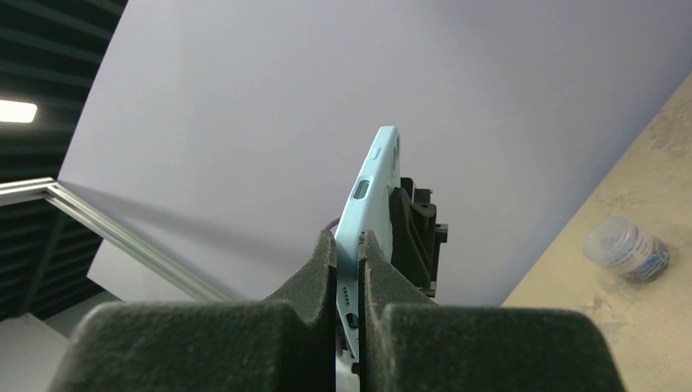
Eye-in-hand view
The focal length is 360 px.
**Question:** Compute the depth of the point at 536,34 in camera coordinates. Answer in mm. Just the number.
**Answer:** 568

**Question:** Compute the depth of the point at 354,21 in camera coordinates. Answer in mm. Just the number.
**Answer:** 611

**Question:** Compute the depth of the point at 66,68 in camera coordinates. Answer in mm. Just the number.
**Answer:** 1992

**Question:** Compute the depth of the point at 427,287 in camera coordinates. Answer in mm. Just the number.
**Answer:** 260

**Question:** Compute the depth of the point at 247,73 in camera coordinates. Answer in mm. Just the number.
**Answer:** 657

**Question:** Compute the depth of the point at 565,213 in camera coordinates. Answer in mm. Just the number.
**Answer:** 609

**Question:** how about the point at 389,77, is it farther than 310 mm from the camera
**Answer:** yes

